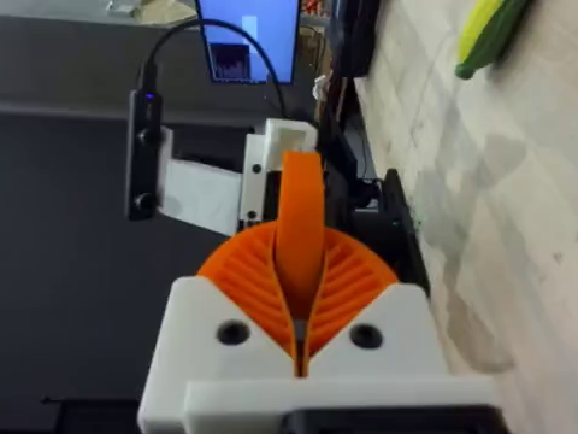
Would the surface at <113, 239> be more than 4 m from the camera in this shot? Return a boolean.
False
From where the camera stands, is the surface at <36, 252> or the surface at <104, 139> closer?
The surface at <36, 252>
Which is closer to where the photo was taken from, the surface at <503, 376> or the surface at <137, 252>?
The surface at <503, 376>
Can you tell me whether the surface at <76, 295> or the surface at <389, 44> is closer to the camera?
The surface at <389, 44>
